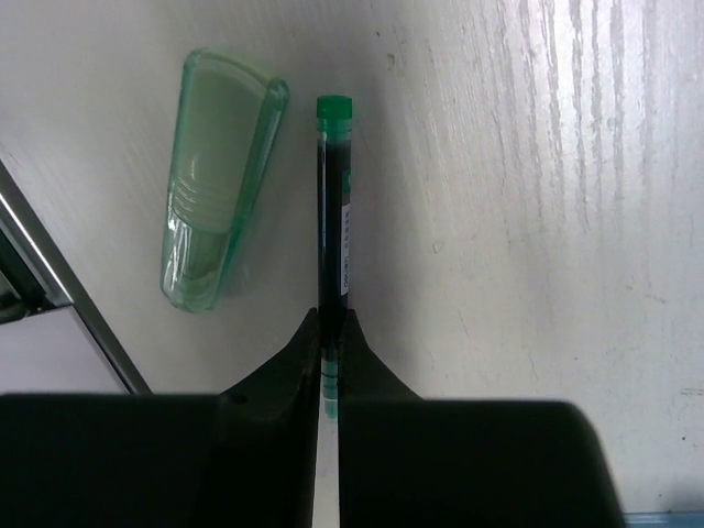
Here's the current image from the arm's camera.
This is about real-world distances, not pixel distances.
(1) What distance separates the point at <688, 329> from the point at <136, 48>? No need to be exact. Tell me briefly.
Solution: Roughly 7 inches in a straight line.
(2) Quick one: depth of the point at <277, 345>? No need to be exact. Answer in a sentence.
Solution: It's 6 inches away.
(3) need distance the point at <234, 63> to the point at <40, 116>
No need to be exact. Tell me briefly.
Solution: Straight line: 3 inches.
